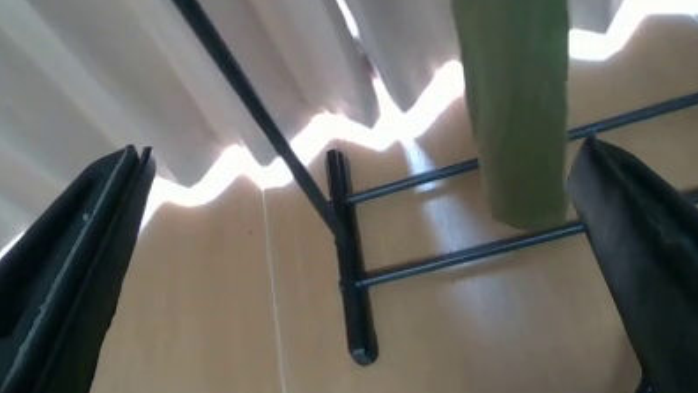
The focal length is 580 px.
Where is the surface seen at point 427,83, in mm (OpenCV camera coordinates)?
(139, -205, 1052)

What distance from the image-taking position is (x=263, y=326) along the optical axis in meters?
0.951

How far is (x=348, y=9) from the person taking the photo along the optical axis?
0.882 meters

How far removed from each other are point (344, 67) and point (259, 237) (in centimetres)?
33.9

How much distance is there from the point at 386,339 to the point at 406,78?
44.6cm

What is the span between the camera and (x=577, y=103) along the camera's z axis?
3.243 feet

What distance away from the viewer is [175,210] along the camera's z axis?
1146mm

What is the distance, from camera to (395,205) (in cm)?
98.7

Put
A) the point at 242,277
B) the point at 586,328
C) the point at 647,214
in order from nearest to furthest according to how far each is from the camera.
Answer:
1. the point at 647,214
2. the point at 586,328
3. the point at 242,277

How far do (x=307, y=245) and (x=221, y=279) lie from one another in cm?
17.1

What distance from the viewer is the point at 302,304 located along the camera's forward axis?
950mm

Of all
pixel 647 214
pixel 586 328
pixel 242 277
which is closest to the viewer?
pixel 647 214

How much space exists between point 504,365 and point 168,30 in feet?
2.249

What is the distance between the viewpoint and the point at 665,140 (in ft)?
2.949

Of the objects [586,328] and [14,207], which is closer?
[586,328]

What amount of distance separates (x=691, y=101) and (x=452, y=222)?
0.409 m

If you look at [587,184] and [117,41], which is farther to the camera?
[117,41]

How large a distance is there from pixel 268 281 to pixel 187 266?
0.179 metres

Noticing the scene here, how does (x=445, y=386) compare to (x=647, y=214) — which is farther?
(x=445, y=386)

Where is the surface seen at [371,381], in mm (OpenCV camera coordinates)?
(29, 269, 844)

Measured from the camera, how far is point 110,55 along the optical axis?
880 millimetres

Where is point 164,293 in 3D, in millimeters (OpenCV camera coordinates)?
(-344, 180, 1052)

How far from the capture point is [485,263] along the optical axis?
2.938 feet
